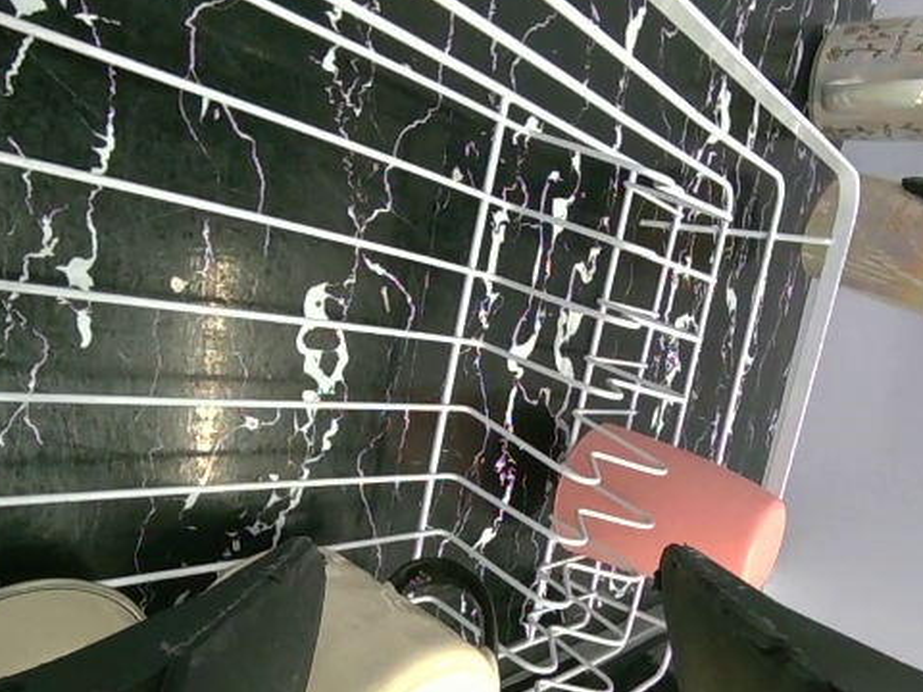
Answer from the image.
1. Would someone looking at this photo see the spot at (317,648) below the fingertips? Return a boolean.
True
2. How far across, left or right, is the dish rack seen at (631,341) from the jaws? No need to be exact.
8 cm to the right
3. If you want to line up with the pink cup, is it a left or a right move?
Right
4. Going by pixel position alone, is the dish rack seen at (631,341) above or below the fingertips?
Above
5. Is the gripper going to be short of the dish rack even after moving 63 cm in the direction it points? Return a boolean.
False
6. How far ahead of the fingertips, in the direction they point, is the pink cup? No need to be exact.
14 cm
